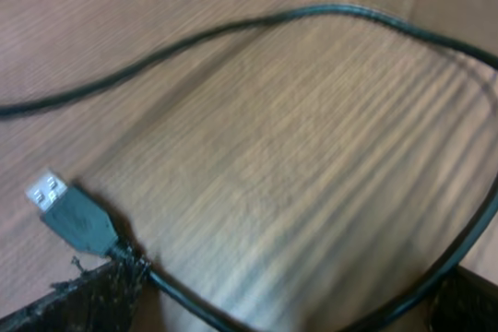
Is the metal connector located left or right of the gripper in the camera view?
Answer: left
which direction should the gripper slide sideways so it gets farther from the USB plug?
Answer: right
